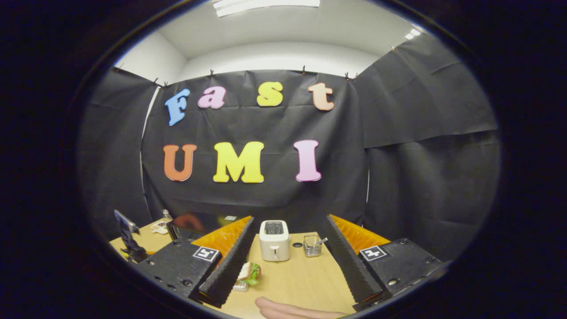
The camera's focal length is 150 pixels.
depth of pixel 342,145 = 97.9 centimetres
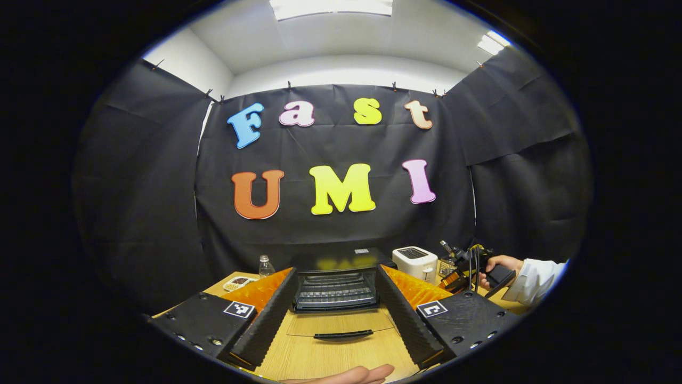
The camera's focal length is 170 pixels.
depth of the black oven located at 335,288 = 50.5 centimetres
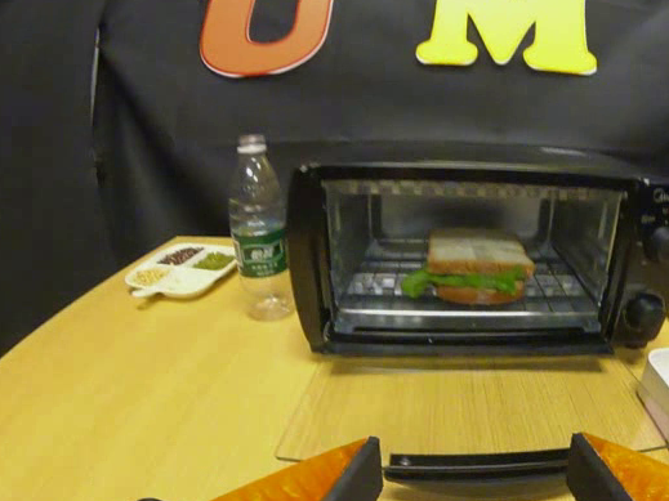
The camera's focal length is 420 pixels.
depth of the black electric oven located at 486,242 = 38.5 centimetres
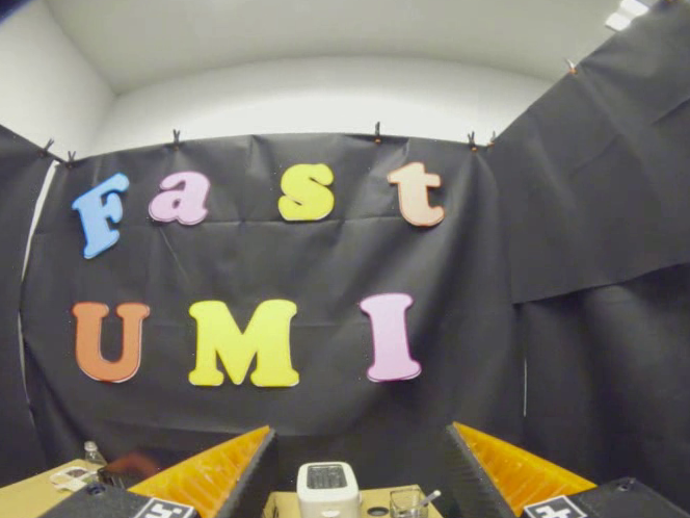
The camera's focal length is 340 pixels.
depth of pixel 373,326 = 103.5 centimetres
